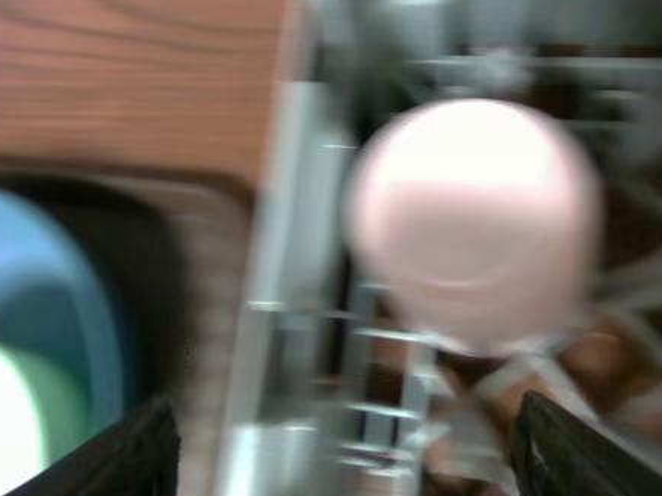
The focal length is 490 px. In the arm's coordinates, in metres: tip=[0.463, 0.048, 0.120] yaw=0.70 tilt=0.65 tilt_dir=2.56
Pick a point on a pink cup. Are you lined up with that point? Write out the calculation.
Pink cup: at (473, 215)
Spot straight below the gripper: (395, 392)
Error right in the image: about 0.029 m
Error up in the image: about 0.048 m
Image right, in the arm's axes = (cos(yaw), sin(yaw)) = (cos(0.70), sin(0.70)) = (0.765, 0.644)
Image up, in the arm's axes = (-sin(yaw), cos(yaw)) = (-0.644, 0.765)
Move = error right * image right + error up * image up = 0.029 * (0.765, 0.644) + 0.048 * (-0.644, 0.765) = (-0.009, 0.055) m
New position = tip + move = (0.463, 0.048) + (-0.009, 0.055) = (0.454, 0.103) m
Distance to move = sqrt((-0.009)^2 + 0.055^2) = 0.056 m
Lined up (within 0.02 m)? 0.056 >= 0.02, so no
